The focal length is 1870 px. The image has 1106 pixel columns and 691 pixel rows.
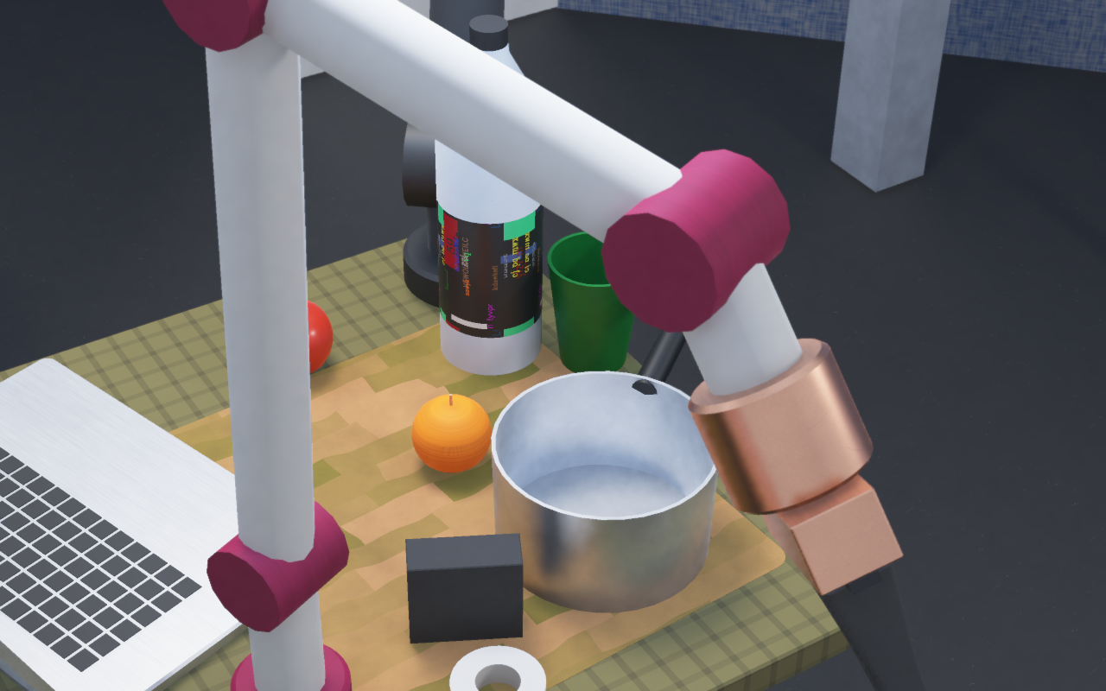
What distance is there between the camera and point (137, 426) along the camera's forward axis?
152.1 centimetres

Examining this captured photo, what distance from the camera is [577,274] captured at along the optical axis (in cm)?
160.7

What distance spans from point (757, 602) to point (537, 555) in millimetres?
169

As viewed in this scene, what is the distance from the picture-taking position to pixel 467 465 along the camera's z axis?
1.48 meters

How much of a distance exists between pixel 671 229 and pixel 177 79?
299.8 cm

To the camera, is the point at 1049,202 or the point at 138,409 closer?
the point at 138,409

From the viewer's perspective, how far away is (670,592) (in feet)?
4.55

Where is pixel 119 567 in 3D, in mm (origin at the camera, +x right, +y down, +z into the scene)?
(-322, 164, 1390)

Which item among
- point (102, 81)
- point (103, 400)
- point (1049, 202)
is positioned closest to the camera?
point (103, 400)

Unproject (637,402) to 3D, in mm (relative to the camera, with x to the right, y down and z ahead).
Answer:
(66, 45, 1461)

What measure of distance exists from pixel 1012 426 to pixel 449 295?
153.6 cm

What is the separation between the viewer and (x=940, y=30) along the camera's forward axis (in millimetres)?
3255

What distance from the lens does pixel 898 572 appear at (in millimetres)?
2617

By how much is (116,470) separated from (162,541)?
0.10 metres

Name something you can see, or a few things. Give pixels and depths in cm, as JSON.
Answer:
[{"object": "box", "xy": [465, 587], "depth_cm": 132.0}, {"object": "cup", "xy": [587, 307], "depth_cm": 154.5}]

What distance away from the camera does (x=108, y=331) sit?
3.04 meters

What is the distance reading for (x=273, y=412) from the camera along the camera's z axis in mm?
1097

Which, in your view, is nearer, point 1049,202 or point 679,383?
point 679,383
